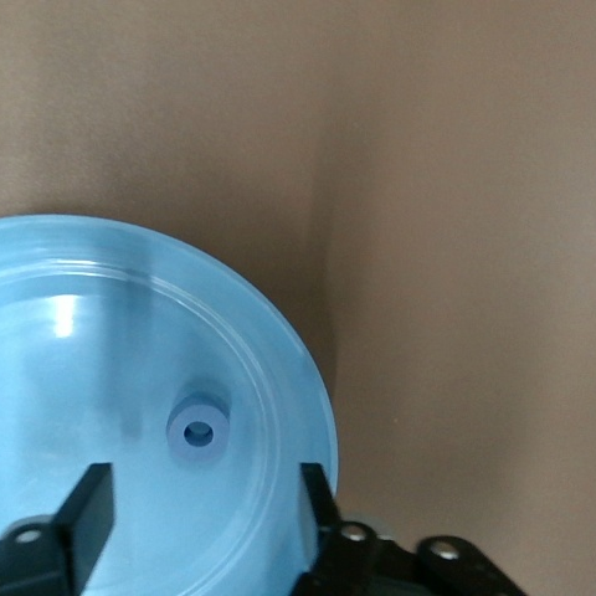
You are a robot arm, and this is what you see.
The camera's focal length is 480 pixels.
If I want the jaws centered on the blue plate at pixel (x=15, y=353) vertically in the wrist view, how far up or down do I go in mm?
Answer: up: 43
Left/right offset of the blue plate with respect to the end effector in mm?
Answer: left: 71
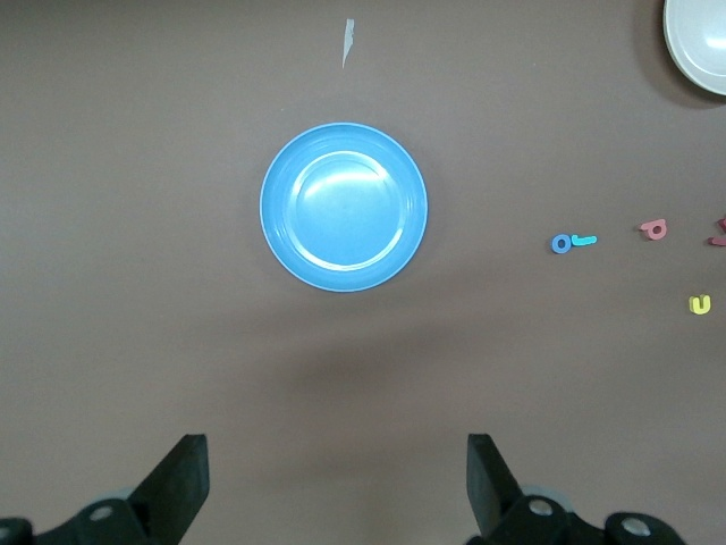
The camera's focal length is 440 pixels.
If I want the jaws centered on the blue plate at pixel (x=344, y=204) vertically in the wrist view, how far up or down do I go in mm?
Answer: up: 117
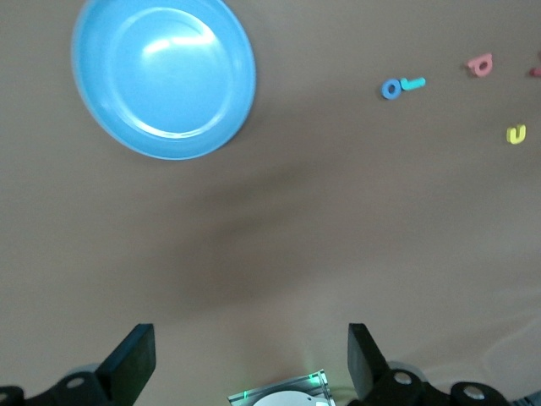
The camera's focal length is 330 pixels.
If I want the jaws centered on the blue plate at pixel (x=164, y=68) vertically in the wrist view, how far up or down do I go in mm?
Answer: up: 205
